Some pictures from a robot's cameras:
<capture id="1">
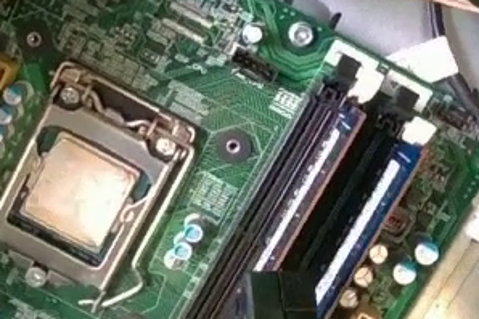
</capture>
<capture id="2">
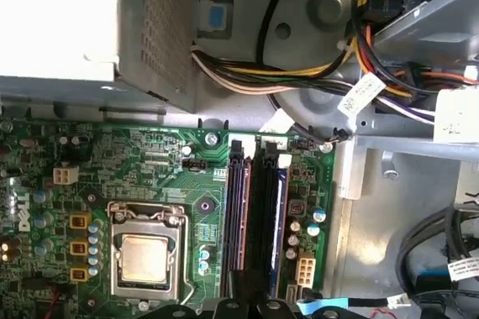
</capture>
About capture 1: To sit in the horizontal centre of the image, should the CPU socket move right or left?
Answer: right
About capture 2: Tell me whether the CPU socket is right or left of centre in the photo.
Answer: left
